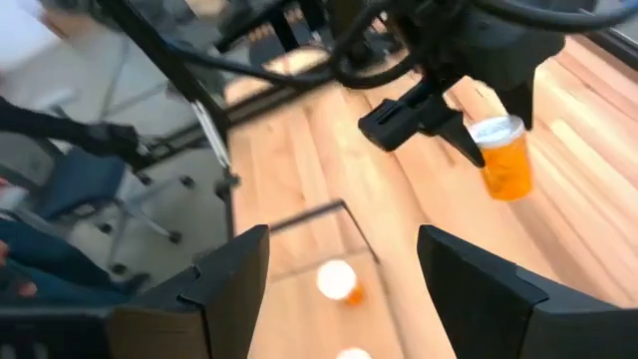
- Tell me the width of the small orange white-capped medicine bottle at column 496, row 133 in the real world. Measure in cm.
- approximately 3.4 centimeters
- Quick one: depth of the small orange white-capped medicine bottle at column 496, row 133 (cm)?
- approximately 26.2 centimeters
